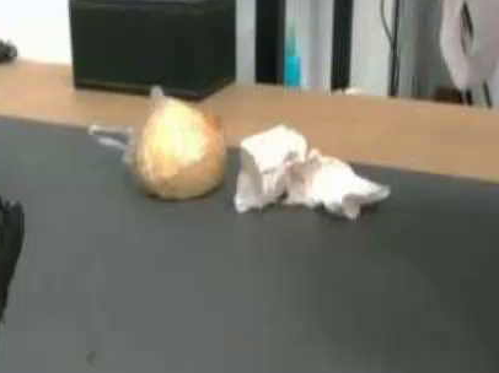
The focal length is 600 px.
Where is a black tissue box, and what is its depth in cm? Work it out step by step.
Pixel: (150, 39)
Opposite edges: (71, 35), (235, 46)
Size in the image = sqrt((235 - 71)**2 + (46 - 35)**2) = 164 px
Actual size ~ 22.7 cm
Distance = focal length * actual size / size in the image = 600 * 22.7 / 164 = 83.0 cm
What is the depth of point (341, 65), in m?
1.528
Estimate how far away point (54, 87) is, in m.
0.863
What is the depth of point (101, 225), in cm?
46.8
